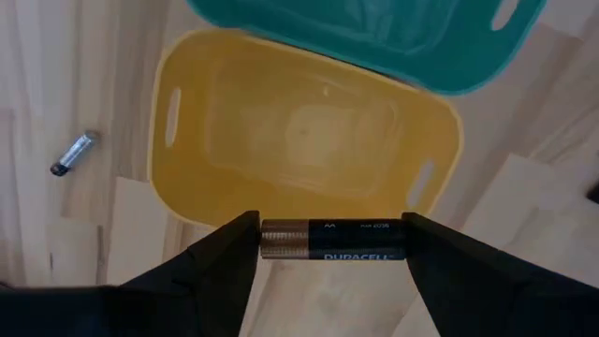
Not the length, the width: how wide is the copper-and-black Duracell AA battery in mm?
Answer: roughly 13 millimetres
Estimate the actual length of the copper-and-black Duracell AA battery. Use mm.
Answer: roughly 47 millimetres
How far is the yellow tray @ (294, 137) from the copper-and-black Duracell AA battery @ (314, 239) in mm?
Answer: roughly 118 millimetres
